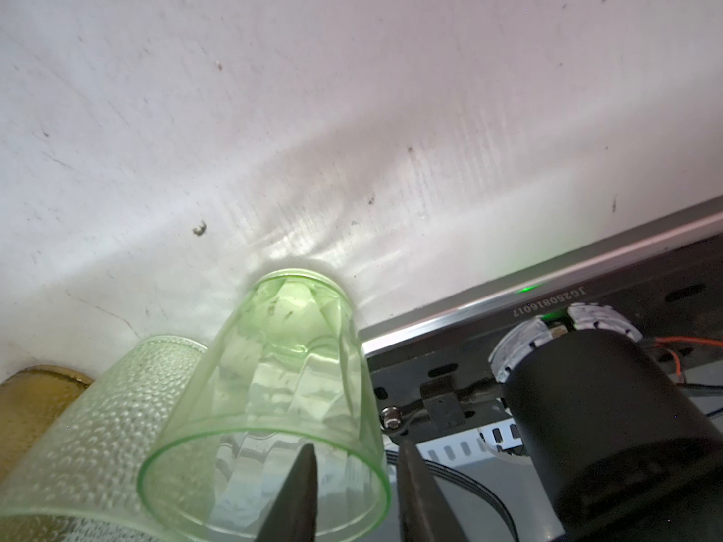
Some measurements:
**Question:** Which has the lower depth value, the surface at (636, 188) or the surface at (294, 29)?
**Answer:** the surface at (294, 29)

**Question:** I want to know how far the surface at (419, 360) is from the camera. A rough figure will do.
**Answer:** approx. 165 mm

**Question:** How far is the surface at (170, 204) from me, looking through this camera? A rough figure will do.
**Answer:** approx. 129 mm

